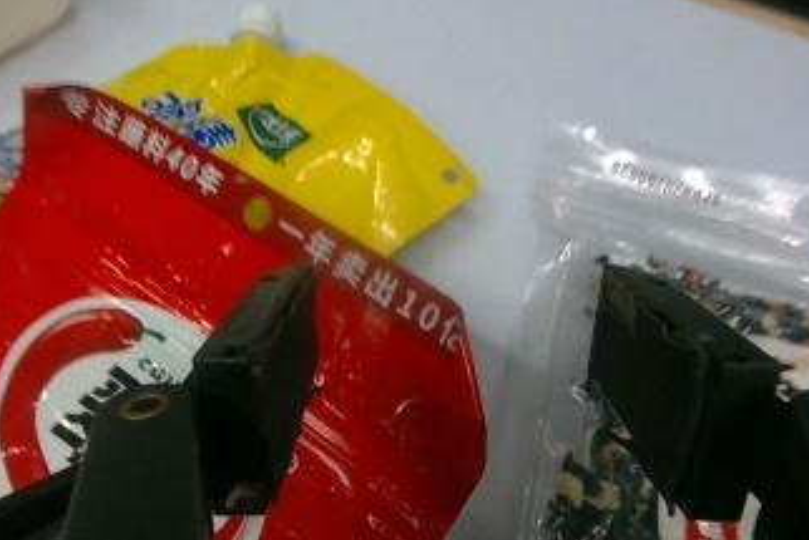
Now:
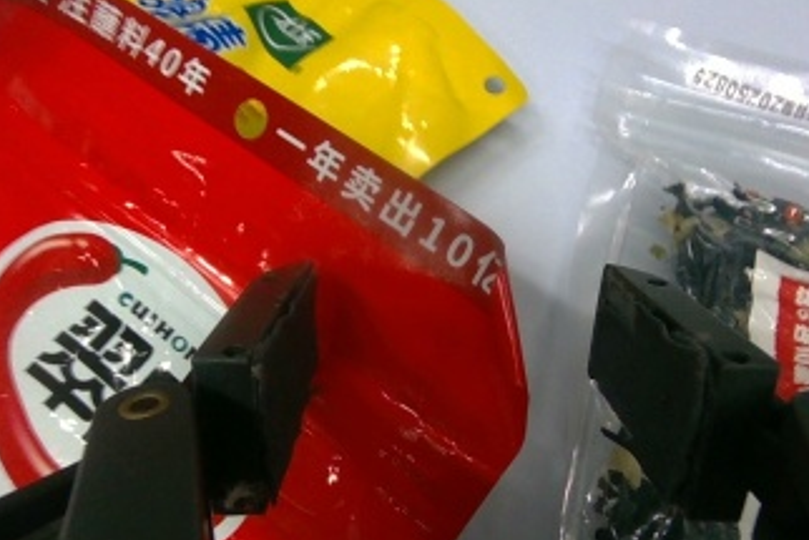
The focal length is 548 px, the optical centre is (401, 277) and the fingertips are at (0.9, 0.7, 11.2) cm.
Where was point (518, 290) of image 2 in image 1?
[476, 346]
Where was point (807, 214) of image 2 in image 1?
[706, 279]
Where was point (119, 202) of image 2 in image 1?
[140, 281]
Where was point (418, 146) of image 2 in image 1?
[389, 228]
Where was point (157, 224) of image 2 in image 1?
[174, 299]
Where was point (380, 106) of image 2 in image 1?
[355, 194]
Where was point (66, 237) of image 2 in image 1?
[92, 312]
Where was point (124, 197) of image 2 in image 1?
[145, 277]
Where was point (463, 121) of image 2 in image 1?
[425, 207]
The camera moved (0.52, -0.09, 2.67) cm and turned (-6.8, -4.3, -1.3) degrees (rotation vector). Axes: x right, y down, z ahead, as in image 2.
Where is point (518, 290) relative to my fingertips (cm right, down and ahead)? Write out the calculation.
Same point in image 1: (476, 346)
Lens distortion: small
Corrected for the turn = (476, 346) rotated by (6.8, 4.3, 1.3) degrees = (517, 283)
Disparity in y = 283 - 290 = -7 px, too small to triangulate
Depth ≈ 15.8 cm
Right of the camera = (x - centre x) × depth / focal length = (518 - 401) × 15.8 / 548 = 3.4 cm
Down from the camera = (y - centre y) × depth / focal length = (290 - 277) × 15.8 / 548 = 0.4 cm
Offset = (right, down, depth) - fingertips = (3.4, 0.4, 15.8) - (0.9, 0.7, 11.2) = (2.5, -0.3, 4.6) cm
If I closed now, would that point be between the fingertips? no
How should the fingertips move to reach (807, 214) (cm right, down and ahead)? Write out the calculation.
Same point in image 1: (706, 279)
Lens distortion: small
Corrected for the turn = (706, 279) rotated by (6.8, 4.3, 1.3) degrees = (765, 220)
Disparity in x = 765 - 807 = -42 px
Pixels from centre = 765 - 401 = 364 px
Depth = (focal length × move right - pixels from centre × move ahead) / disparity = (548 × 0.52 - 364 × 2.67) / (-42) = (284.96 - 971.88) / (-42) = -686.92 / (-42) = 16.4 cm
Right of the camera ≈ 12.3 cm
Down from the camera ≈ -1.9 cm
Offset = (right, down, depth) - fingertips = (12.3, -1.9, 16.4) - (0.9, 0.7, 11.2) = (11.4, -2.6, 5.2) cm
If I closed now, would that point be between the fingertips? no
